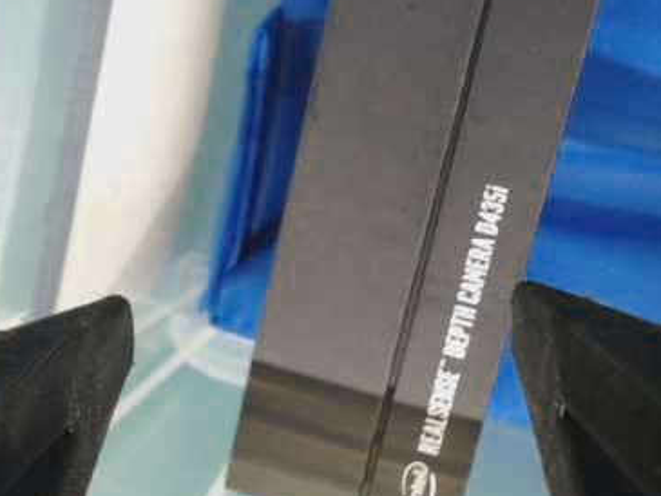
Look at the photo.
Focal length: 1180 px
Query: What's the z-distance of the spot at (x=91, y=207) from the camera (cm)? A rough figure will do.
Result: The camera is 25cm from the spot at (x=91, y=207).
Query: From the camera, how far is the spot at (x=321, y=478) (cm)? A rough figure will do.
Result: 26cm or so.
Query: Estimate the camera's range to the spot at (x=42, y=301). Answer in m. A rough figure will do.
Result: About 0.24m from the camera.
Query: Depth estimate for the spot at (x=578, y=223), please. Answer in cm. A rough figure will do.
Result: It's roughly 32cm from the lens.
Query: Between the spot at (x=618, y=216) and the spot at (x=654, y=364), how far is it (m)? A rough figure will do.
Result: Straight line: 0.21m.
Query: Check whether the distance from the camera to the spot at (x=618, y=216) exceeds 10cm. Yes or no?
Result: yes
